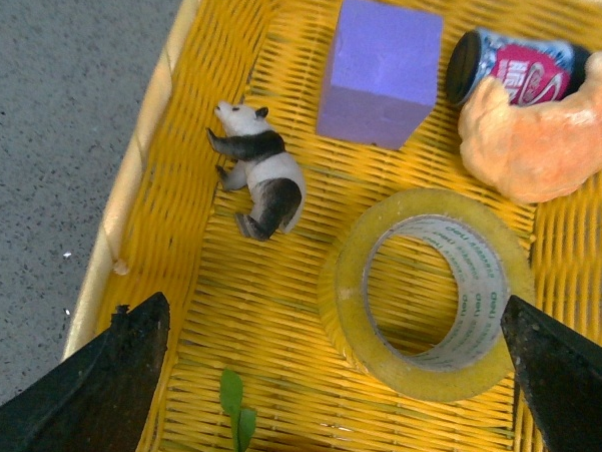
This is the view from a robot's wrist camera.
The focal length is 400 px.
**Question:** What is the depth value of point (456, 260) in m?
**Answer:** It's about 0.248 m away.

**Question:** Say how far point (310, 445) is from point (43, 326). (Unit: m)
**Answer:** About 0.166 m.

**Question:** Roughly how far is point (41, 132) from point (400, 9) in the actual scene in m?
**Answer:** Roughly 0.227 m in a straight line.

**Question:** Need depth of point (43, 326) from the camera. (Unit: m)
**Answer:** 0.221 m.

**Question:** Which is more close to camera, point (400, 9) or point (527, 397)?
**Answer:** The closer one is point (527, 397).

